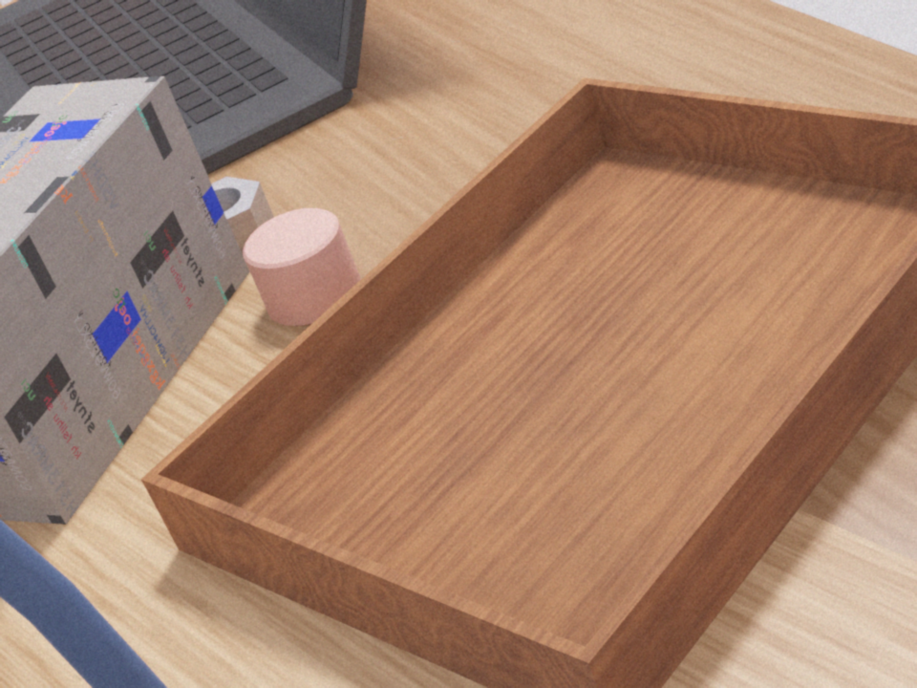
> Need depth of point (145, 236) from the camera.
A) 43.4 in
B) 119.7 in
C) 72.1 in
D) 26.2 in
D
> Order point (451, 21) and point (338, 272) by distance to the camera: which is closest?
A) point (451, 21)
B) point (338, 272)
B
> Work out how far point (292, 543) is from the camera's viewpoint.
A) 36.5 in
B) 20.6 in
B
